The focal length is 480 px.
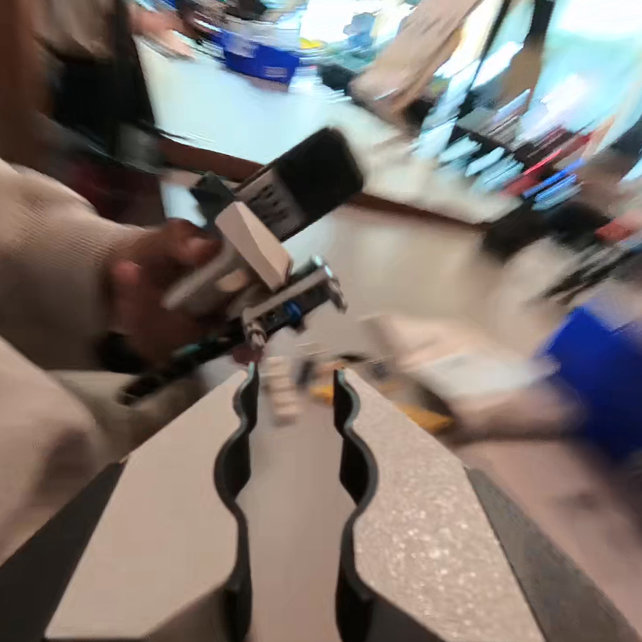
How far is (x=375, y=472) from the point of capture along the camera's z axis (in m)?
0.089

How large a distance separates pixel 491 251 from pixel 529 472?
0.584m

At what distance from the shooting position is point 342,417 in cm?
12.6

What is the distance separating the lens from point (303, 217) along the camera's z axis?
0.334m

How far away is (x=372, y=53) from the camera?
4872 mm

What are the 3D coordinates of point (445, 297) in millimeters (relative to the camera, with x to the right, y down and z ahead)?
(158, -20, 639)

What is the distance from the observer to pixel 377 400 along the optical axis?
0.376ft

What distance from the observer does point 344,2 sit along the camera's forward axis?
4.897m

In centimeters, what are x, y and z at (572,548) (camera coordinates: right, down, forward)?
(16.6, 15.2, 29.7)

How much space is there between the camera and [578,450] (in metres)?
0.408

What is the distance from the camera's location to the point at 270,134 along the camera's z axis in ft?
3.461

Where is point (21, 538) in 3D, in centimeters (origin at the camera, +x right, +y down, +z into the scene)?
(-11.3, 8.2, 16.1)

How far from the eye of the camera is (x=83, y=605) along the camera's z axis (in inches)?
2.32
